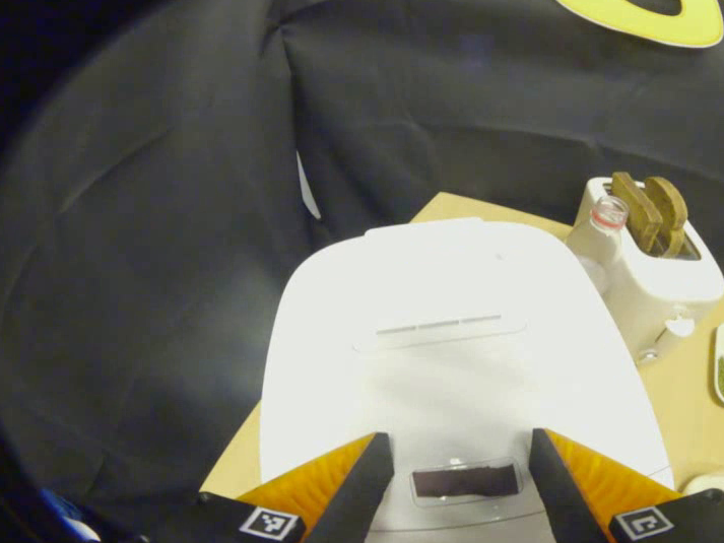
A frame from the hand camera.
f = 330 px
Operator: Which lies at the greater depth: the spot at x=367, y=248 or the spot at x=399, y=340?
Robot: the spot at x=367, y=248
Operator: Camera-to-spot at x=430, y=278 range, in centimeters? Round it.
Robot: roughly 24 centimetres
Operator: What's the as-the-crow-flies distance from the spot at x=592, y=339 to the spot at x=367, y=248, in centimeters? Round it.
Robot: roughly 20 centimetres
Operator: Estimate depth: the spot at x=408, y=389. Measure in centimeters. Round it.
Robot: roughly 17 centimetres
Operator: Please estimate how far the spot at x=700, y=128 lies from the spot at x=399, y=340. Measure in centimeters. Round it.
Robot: roughly 60 centimetres
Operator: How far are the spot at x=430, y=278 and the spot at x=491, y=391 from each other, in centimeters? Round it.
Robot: roughly 11 centimetres
